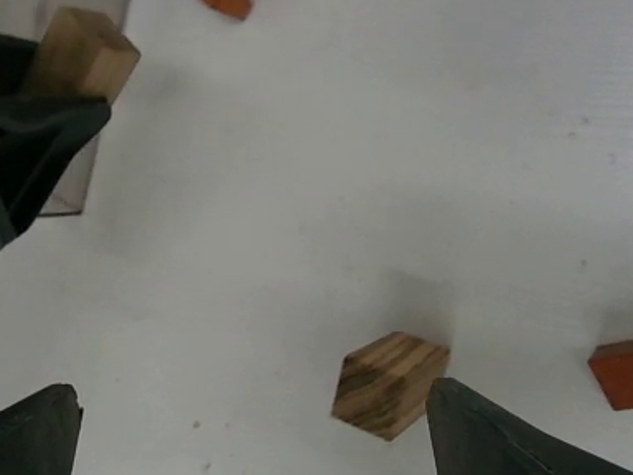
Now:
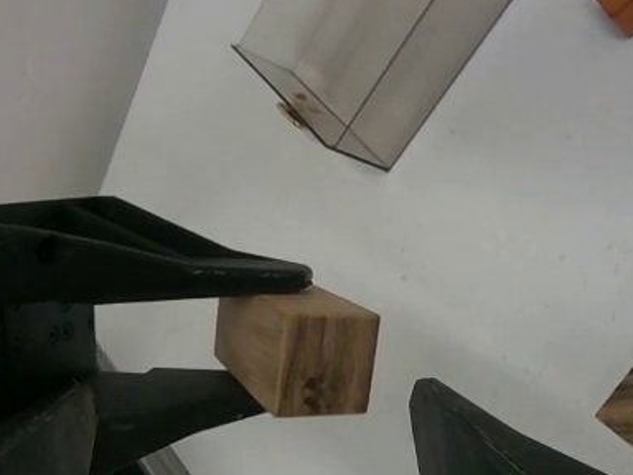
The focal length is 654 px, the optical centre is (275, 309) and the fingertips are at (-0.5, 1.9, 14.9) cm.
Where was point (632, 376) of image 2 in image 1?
[346, 368]
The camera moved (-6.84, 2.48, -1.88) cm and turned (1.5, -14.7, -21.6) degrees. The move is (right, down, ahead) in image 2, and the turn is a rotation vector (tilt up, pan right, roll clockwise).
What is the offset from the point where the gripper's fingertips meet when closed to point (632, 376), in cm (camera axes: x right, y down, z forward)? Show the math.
Same point in image 1: (346, 368)
Lens distortion: small
With the camera's turn undone = (346, 368) rotated by (-1.5, 14.7, 21.6) degrees = (488, 445)
Parallax in x = 488 - 632 = -144 px
Pixels from centre = 488 - 275 = 213 px
Depth = (focal length · move right - pixels from centre · move ahead) / parallax = (654 · (-6.84) - 213 · (-1.88)) / (-144) = (-4473.36 - (-400.44)) / (-144) = -4072.92 / (-144) = 28.3 cm
Right of the camera ≈ 15.6 cm
Down from the camera ≈ 2.9 cm
From the fingertips = (right, down, depth) - fingertips = (15.6, 2.9, 28.3) - (-0.5, 1.9, 14.9) = (16.1, 1.0, 13.4) cm
Would closing now pinch that exact spot? no
